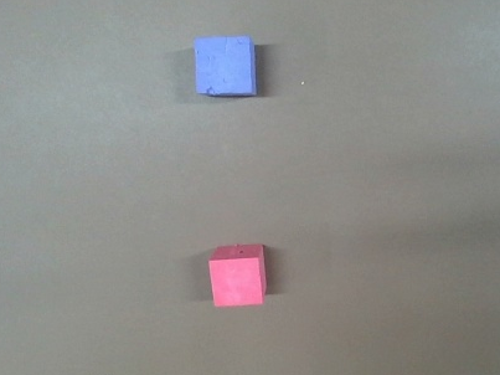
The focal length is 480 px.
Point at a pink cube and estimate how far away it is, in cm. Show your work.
Pixel: (236, 266)
Endpoints: (211, 277), (264, 273)
Span in pixels = √((264 − 211)² + (277 − 273)²) = 53 px
Real span ≈ 6.4 cm
Depth = focal length × real span / span in pixels = 480 × 6.4 / 53 = 58.0 cm
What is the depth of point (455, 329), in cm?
64.6
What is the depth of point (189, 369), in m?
0.669
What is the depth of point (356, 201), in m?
0.610
